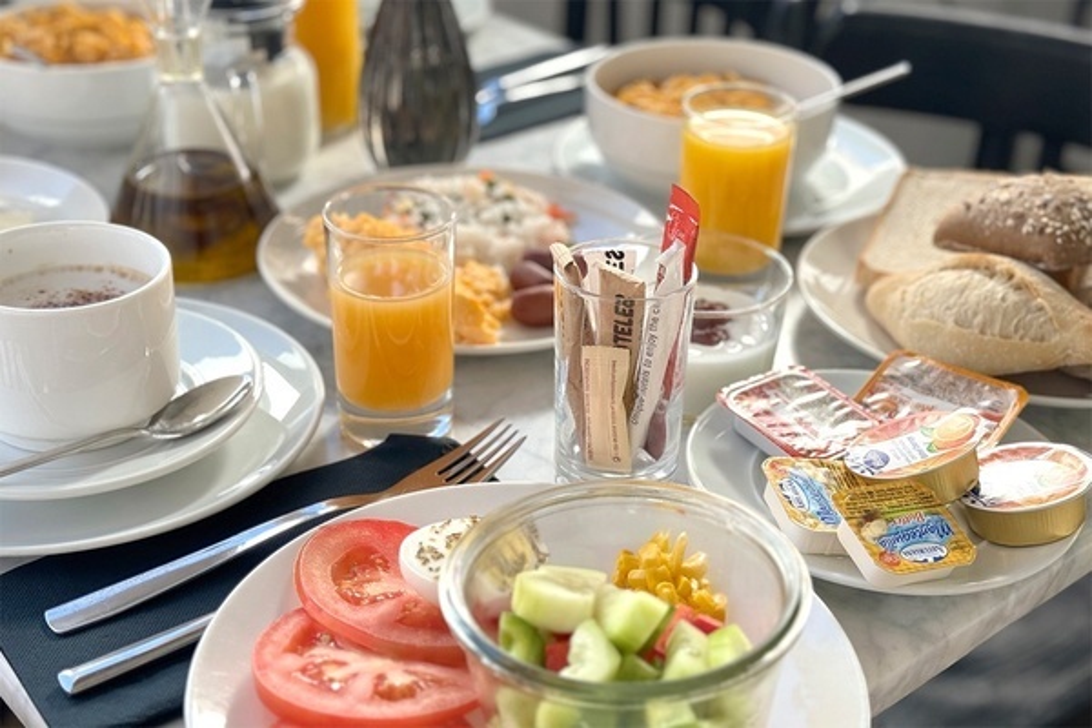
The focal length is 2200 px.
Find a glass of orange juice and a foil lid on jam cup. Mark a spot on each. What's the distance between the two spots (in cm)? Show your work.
Glass of orange juice: at (392, 310), depth ≈ 97.0 cm
Foil lid on jam cup: at (940, 392), depth ≈ 99.0 cm
Offset across the image ≈ 24.8 cm
Depth offset = 99.0 - 97.0 = 2.0 cm
Total distance = sqrt(offset across the image^2 + depth offset^2) = sqrt(24.8^2 + 2.0^2) = 24.9 cm
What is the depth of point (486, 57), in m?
1.46
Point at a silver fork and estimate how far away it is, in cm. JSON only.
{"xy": [228, 548], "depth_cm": 89.1}
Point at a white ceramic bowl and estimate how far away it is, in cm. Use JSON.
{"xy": [661, 135], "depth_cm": 118.9}
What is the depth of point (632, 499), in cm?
81.8
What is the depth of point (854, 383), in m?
1.01
